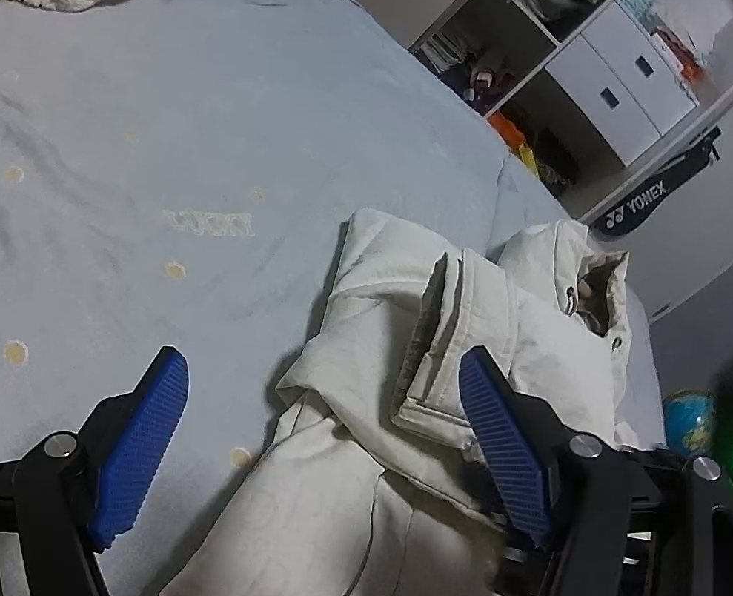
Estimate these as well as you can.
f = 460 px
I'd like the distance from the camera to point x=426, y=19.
134.1 cm.
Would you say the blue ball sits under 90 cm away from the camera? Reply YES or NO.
Not in frame.
